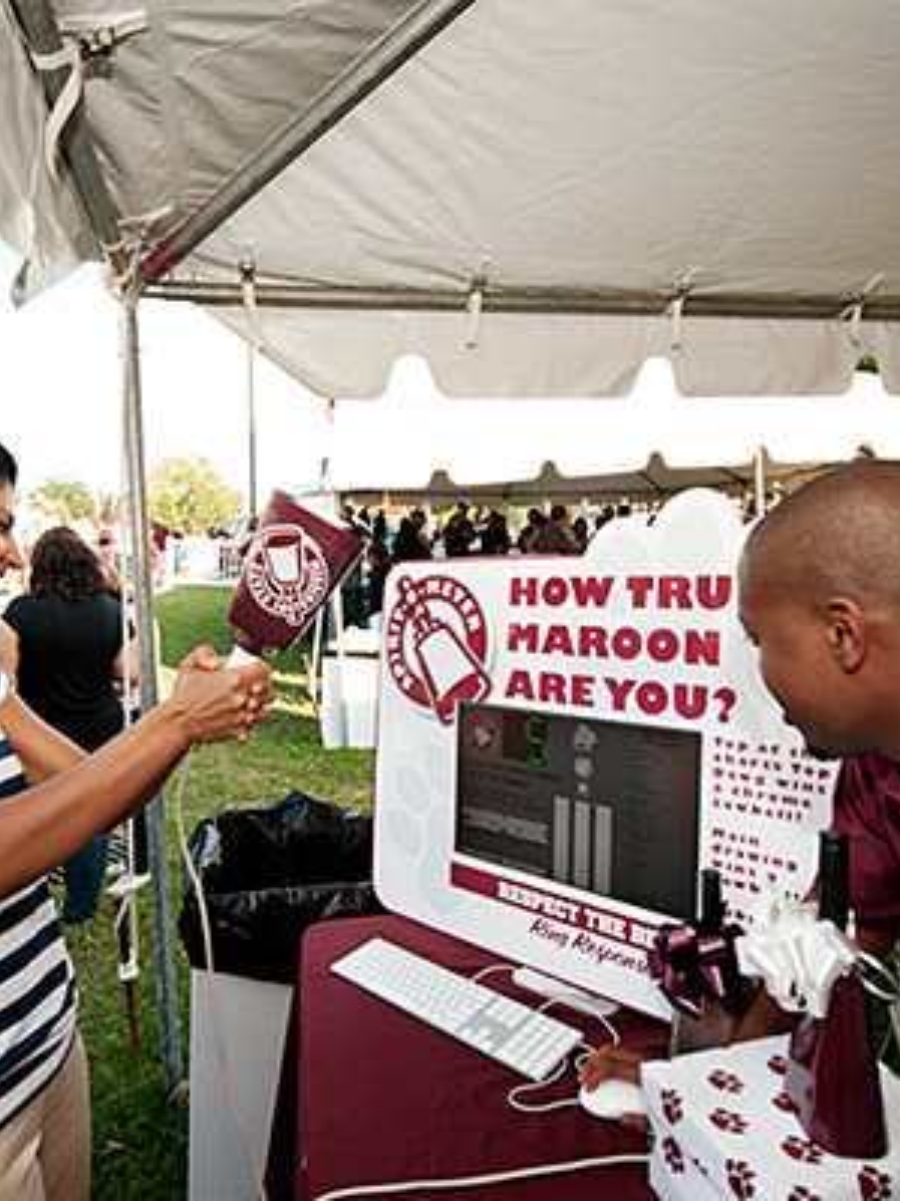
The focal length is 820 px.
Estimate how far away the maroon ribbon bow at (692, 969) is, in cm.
110.4
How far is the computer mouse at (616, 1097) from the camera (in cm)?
113.0
